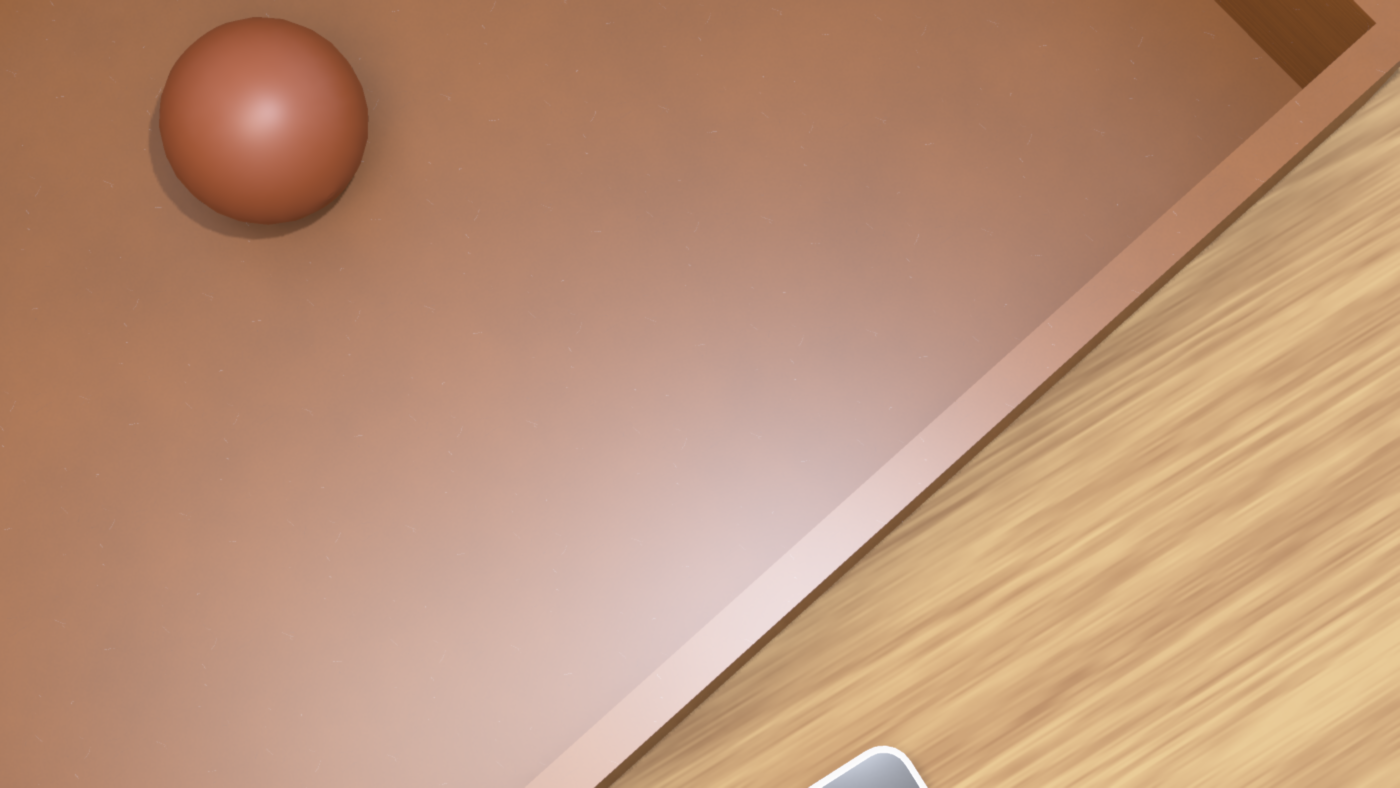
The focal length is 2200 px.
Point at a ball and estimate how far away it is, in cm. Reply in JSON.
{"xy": [263, 120], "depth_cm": 68.3}
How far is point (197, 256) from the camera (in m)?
0.741
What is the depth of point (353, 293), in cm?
73.8
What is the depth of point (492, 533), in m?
0.723
